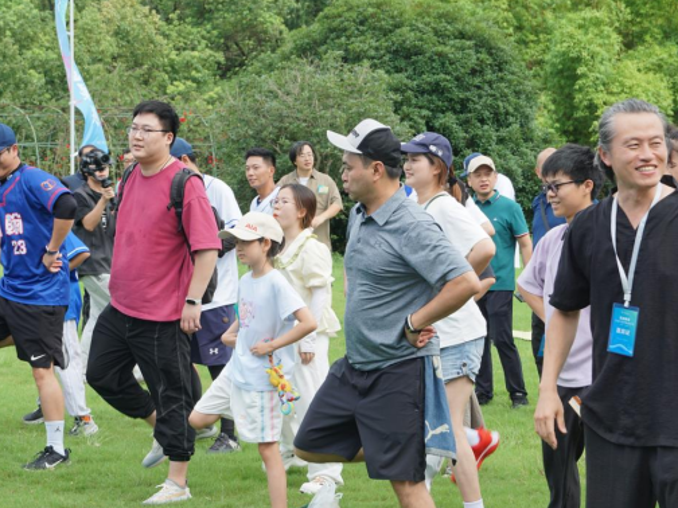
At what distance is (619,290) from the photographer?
379 centimetres

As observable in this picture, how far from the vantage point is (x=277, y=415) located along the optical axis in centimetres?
588

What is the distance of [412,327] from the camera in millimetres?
4620

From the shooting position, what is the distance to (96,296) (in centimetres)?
942

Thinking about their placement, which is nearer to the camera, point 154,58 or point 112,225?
point 112,225

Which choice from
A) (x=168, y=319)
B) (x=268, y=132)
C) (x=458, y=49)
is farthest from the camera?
(x=458, y=49)

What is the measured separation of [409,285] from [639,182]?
4.19ft

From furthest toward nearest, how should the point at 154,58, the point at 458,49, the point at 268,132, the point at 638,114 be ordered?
the point at 154,58
the point at 458,49
the point at 268,132
the point at 638,114

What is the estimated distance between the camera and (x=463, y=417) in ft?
20.0

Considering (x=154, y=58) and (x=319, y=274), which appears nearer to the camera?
(x=319, y=274)

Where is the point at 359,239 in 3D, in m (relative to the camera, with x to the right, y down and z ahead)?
(0.09, -0.06, 4.88)

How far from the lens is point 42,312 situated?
24.1 feet

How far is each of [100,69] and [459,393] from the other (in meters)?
27.9

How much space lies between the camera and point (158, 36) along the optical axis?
118ft

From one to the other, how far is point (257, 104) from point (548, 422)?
19.0 metres

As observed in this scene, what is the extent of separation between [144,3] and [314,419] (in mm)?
38081

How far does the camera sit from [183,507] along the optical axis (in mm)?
6402

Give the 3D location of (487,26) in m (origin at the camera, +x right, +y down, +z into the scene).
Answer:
(3.62, -5.55, 27.64)

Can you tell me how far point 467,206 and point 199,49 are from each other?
31.6m

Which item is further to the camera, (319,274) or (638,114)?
(319,274)

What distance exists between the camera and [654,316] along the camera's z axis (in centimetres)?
368

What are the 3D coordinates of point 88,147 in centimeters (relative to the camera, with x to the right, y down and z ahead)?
(-201, -86, 900)

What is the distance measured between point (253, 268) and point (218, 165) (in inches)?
720
